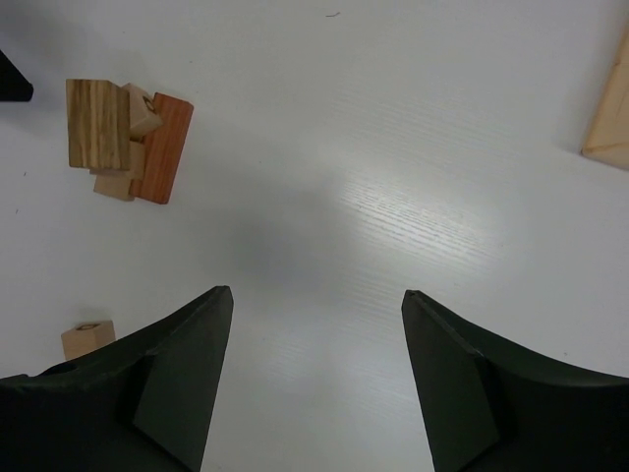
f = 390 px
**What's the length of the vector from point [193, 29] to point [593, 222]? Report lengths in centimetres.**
It's about 38.7 cm.

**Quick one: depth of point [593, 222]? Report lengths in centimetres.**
Close to 34.1 cm.

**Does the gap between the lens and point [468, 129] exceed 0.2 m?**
Yep

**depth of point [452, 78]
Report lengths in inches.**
It's 12.9 in away.

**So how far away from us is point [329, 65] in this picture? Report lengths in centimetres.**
About 32.7 cm from the camera.

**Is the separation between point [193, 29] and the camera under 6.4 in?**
Nope

